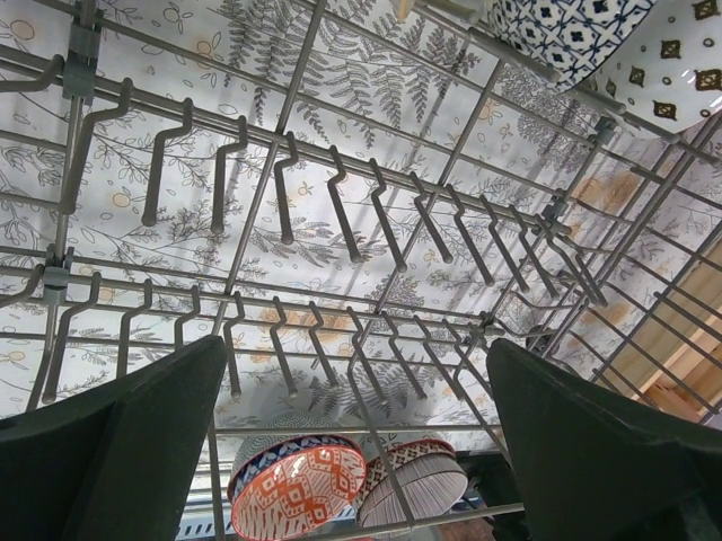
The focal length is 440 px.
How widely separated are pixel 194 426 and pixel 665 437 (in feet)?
0.37

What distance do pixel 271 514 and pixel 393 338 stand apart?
7.60 inches

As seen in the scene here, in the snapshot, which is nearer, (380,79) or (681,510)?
(681,510)

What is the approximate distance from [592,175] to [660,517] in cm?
36.1

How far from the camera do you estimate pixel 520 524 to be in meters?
0.53

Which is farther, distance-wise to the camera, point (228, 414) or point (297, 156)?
point (228, 414)

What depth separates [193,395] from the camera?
12.4 cm

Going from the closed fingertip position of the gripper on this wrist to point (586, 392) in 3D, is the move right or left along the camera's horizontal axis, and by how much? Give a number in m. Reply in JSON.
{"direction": "right", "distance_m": 0.050}

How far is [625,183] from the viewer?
38.7 centimetres

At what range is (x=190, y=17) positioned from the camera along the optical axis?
0.22 m

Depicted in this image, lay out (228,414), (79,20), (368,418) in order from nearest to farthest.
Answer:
(79,20)
(368,418)
(228,414)

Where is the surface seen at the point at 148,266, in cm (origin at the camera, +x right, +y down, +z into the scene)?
(-13.8, -0.7, 28.7)

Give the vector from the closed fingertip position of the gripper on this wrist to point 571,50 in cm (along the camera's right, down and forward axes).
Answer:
(8.5, -10.6, 1.7)

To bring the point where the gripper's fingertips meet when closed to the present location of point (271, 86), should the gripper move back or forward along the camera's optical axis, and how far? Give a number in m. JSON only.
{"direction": "forward", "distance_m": 0.094}

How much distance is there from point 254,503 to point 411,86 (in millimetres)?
361

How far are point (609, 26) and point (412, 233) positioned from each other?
0.20 meters

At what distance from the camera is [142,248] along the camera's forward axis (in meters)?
0.28

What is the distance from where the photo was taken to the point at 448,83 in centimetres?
28.2

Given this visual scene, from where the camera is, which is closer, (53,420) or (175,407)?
(53,420)

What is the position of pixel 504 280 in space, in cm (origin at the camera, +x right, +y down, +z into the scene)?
(13.5, 0.2, 40.7)

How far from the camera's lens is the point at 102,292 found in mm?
287

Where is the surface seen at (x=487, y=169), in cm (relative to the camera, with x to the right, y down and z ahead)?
(9.5, -8.1, 32.6)

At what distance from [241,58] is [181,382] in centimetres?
19.0

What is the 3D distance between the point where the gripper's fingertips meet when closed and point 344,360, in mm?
256

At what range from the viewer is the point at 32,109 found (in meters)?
0.22

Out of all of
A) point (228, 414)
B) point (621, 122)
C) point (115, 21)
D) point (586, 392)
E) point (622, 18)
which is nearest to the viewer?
point (586, 392)

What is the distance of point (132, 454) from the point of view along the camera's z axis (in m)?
0.09
